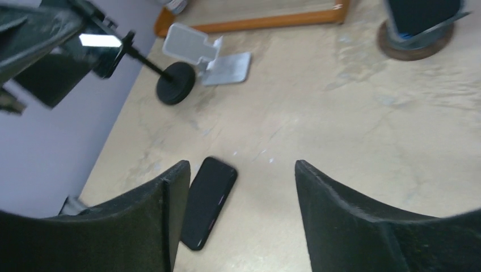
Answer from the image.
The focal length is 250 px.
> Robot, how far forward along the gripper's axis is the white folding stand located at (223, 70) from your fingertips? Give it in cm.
34.8 cm
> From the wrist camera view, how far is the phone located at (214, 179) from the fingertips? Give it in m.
0.282 m
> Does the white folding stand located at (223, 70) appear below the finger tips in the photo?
no
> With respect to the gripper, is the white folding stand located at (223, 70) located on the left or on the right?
left
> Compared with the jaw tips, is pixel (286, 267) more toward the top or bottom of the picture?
bottom
